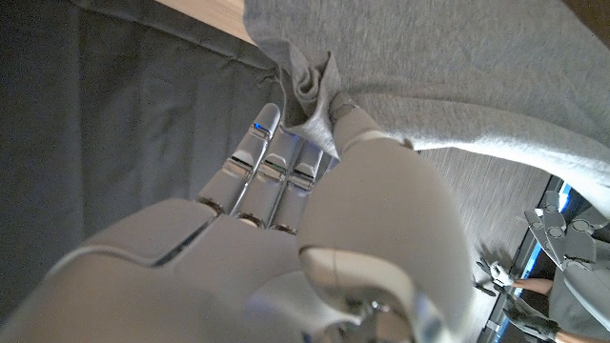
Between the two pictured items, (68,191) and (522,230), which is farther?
(522,230)

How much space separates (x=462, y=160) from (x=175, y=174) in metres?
1.80

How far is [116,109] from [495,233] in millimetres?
2066

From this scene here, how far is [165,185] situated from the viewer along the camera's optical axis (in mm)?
526

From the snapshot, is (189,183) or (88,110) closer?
(88,110)

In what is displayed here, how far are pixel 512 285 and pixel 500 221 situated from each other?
1.248 ft

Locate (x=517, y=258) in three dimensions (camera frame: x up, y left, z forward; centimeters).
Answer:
(-50.2, -142.9, 139.8)

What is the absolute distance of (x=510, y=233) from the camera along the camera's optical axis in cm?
142.1

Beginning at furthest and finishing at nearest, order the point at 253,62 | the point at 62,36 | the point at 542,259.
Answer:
the point at 542,259
the point at 253,62
the point at 62,36

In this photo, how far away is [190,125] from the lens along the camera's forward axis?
524mm

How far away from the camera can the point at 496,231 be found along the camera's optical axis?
57.39 inches

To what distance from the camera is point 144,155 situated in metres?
0.49

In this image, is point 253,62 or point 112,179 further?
point 253,62

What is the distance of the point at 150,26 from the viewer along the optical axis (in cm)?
45.1

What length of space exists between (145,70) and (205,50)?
5.41 inches

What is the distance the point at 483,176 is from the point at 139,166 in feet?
6.36

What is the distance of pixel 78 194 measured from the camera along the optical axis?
451mm

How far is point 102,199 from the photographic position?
0.47m

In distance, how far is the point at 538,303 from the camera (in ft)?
4.38

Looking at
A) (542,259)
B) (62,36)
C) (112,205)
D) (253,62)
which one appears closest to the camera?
(62,36)

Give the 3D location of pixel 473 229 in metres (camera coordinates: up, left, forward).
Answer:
(-0.349, -1.237, 1.519)

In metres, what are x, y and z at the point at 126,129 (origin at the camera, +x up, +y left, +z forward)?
(0.097, 0.385, 0.464)

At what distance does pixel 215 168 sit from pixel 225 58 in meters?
0.26
